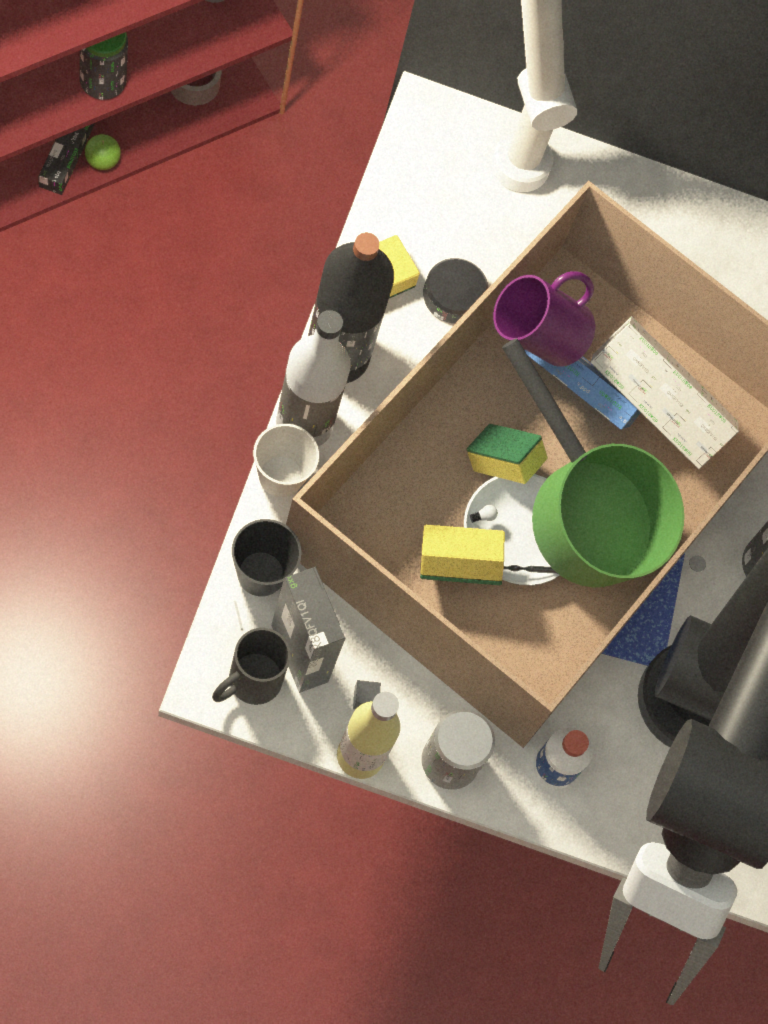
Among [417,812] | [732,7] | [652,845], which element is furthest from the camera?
[417,812]

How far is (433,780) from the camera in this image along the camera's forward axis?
2.632 metres

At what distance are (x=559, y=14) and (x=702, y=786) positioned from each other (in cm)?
103.0

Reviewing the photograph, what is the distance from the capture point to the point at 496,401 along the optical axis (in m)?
2.840

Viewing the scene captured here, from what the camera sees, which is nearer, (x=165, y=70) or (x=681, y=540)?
(x=681, y=540)

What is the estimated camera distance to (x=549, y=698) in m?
2.702

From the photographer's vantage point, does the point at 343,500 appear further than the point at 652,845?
Yes

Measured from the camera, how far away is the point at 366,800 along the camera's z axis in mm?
3500

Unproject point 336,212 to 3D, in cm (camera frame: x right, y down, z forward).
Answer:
(-8.6, -54.3, 388.2)

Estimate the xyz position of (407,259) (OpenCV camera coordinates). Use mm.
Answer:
(31, -337, 2855)

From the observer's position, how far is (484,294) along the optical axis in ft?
8.875

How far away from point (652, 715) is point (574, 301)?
53.0 cm

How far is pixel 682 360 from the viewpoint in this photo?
289.9 centimetres

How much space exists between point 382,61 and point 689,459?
5.020ft

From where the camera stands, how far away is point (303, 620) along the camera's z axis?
2503mm

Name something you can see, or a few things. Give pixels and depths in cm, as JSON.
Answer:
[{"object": "block", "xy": [365, 692], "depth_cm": 264.4}, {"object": "box", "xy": [665, 392], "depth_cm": 273.6}]

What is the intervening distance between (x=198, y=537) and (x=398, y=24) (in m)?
1.106

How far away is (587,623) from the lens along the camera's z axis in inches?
108.06
